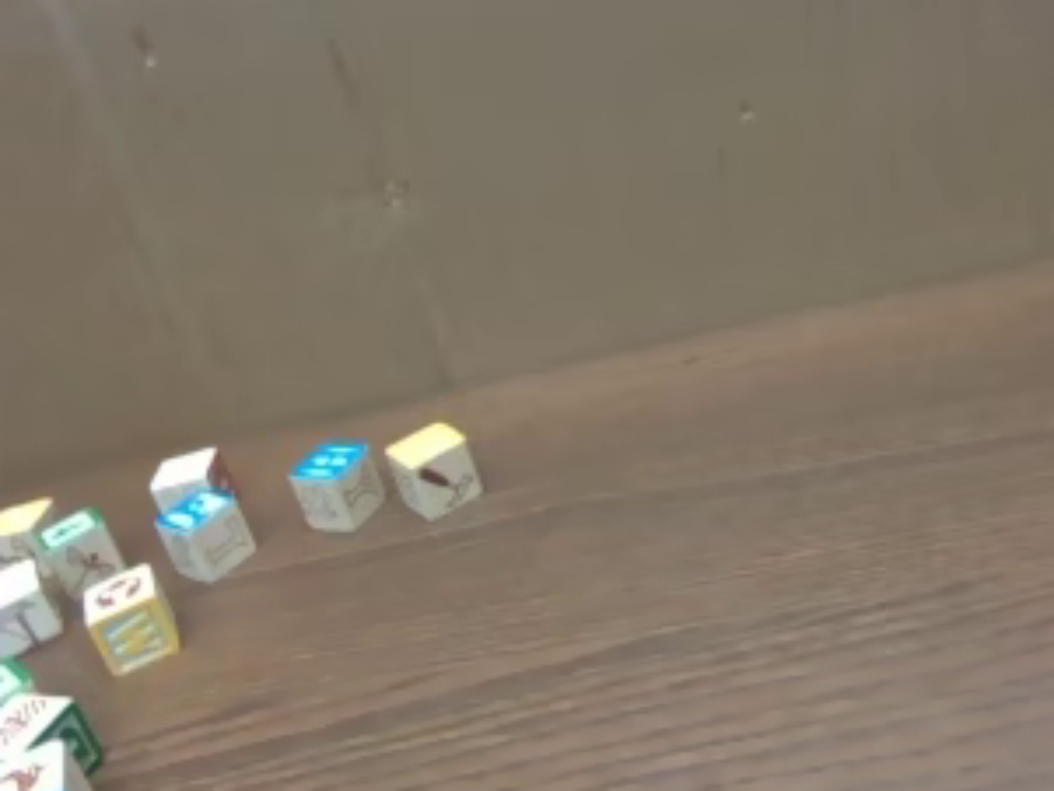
[request] Is the ball cube at pixel x=334, y=477 small enough across to fit a 8cm opening? Return a boolean.
[reply] True
[request] Give the depth of the ball cube at pixel x=334, y=477 relative to the camera. Tell me briefly.
[reply] I'd say 52.7cm.
